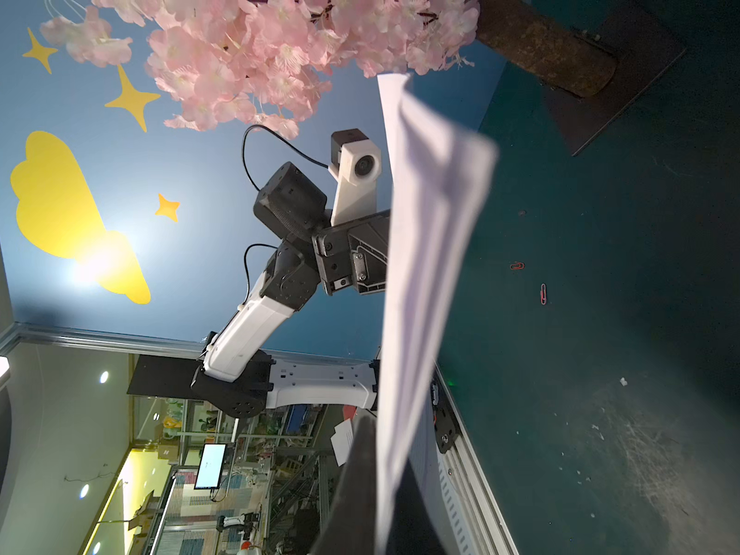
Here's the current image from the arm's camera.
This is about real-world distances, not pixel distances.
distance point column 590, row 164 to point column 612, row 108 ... 0.067 metres
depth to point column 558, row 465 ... 0.403 metres
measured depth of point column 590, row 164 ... 0.413 metres
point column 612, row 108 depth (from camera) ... 0.391 metres
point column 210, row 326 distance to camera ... 0.888 metres
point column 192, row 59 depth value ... 0.288 metres
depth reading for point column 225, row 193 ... 0.703 metres
